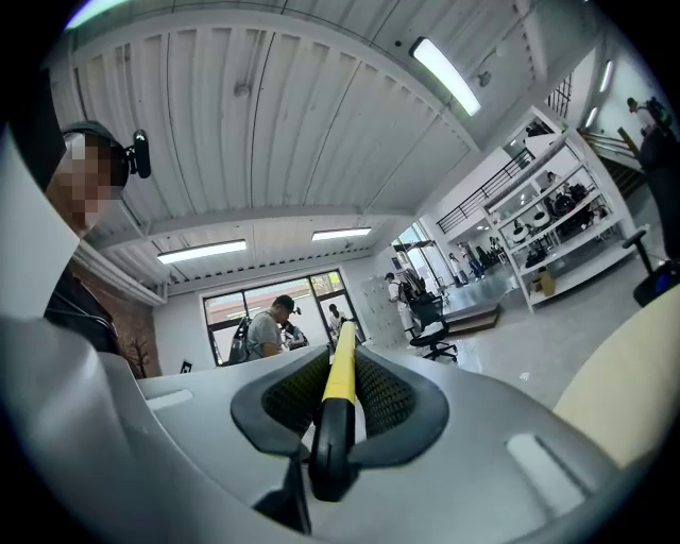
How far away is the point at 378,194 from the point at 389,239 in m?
1.96

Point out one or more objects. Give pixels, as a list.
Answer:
- knife (341, 381)

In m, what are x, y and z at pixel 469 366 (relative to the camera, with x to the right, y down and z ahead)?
(1.596, 1.215, 1.527)

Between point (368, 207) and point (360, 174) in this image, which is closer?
point (360, 174)

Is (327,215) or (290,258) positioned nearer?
(327,215)

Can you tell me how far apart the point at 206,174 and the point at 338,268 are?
369.2 cm

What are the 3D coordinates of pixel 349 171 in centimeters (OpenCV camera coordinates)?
(9.1, -131.7, 195.8)

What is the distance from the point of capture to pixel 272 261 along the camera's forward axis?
3480 millimetres

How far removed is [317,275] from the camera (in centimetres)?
434.3

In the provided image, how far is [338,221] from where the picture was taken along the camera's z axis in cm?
303.3

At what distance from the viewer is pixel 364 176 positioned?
2.16 metres

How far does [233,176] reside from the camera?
1377mm

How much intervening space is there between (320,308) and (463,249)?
5.88 m

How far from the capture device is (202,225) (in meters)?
1.54

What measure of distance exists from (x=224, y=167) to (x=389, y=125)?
1.85 m

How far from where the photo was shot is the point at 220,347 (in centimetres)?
281.0

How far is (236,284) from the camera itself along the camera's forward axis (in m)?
3.26
